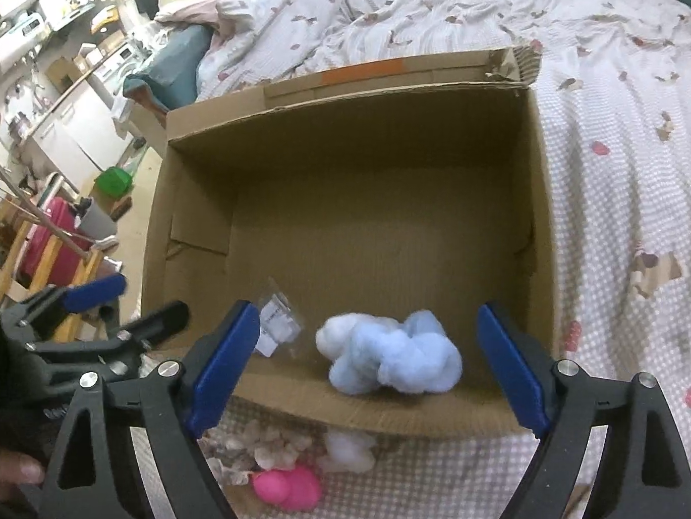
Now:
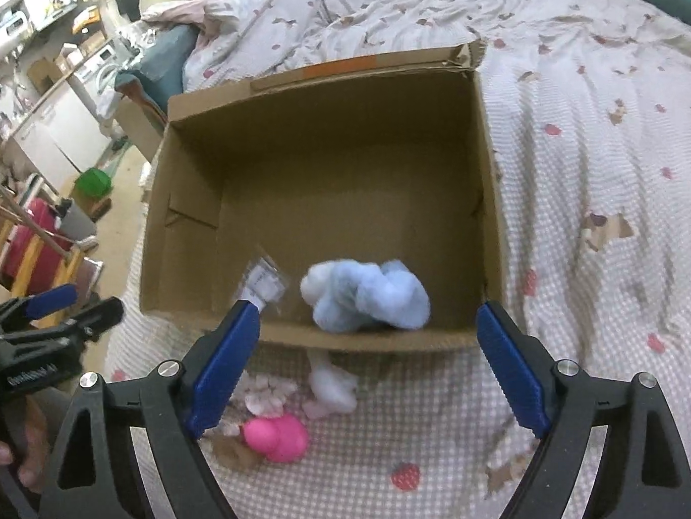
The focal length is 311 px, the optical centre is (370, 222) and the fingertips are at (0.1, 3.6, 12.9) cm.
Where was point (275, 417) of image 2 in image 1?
[287, 470]
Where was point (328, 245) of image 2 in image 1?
[348, 285]
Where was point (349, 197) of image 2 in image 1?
[373, 229]
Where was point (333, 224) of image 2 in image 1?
[354, 260]
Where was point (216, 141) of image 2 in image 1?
[222, 160]
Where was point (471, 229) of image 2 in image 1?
[514, 270]
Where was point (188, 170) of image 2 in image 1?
[192, 192]
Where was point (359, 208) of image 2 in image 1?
[385, 243]
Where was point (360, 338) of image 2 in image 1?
[380, 406]
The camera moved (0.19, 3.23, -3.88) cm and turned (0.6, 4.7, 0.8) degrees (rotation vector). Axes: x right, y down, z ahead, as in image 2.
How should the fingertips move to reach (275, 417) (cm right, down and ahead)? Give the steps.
Same point in image 1: (287, 470)
Lens distortion: too large to triangulate
Estimated depth ≈ 19.7 cm
Right of the camera ≈ -7.3 cm
Down from the camera ≈ 15.1 cm
From the fingertips = (right, down, depth) - fingertips = (-7.3, 15.1, 19.7) - (0.1, 3.6, 12.9) = (-7.4, 11.5, 6.8) cm
Between the fingers? no
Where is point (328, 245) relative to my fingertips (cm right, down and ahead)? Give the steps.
Same point in image 1: (348, 285)
Lens distortion: small
Without the rotation = (348, 285) rotated by (-0.6, -4.7, -0.8) degrees = (323, 289)
Shift in y = 289 - 245 = 44 px
Pixels from centre = 289 - 222 = 67 px
Depth = (focal length * move down - pixels from centre * move ahead) / shift = (311 * 3.23 - 67 * (-3.88)) / 44 = (1004.53 - (-259.96)) / 44 = 1264.49 / 44 = 28.7 cm
Right of the camera = (x - centre x) * depth / focal length = (328 - 370) * 28.7 / 311 = -3.9 cm
Down from the camera = (y - centre y) * depth / focal length = (245 - 222) * 28.7 / 311 = 2.1 cm
From the fingertips = (right, down, depth) - fingertips = (-3.9, 2.1, 28.7) - (0.1, 3.6, 12.9) = (-4.0, -1.5, 15.8) cm
Between the fingers? no
